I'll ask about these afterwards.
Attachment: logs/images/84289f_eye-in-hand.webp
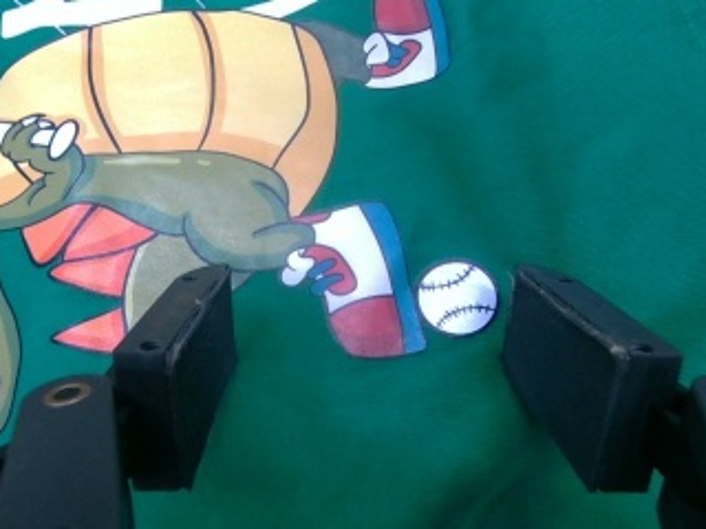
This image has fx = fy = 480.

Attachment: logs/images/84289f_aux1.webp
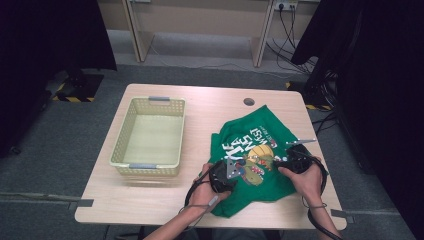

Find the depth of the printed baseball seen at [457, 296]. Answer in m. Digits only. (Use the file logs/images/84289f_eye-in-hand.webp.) 0.113
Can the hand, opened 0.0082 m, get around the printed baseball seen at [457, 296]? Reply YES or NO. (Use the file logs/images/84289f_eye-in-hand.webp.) NO
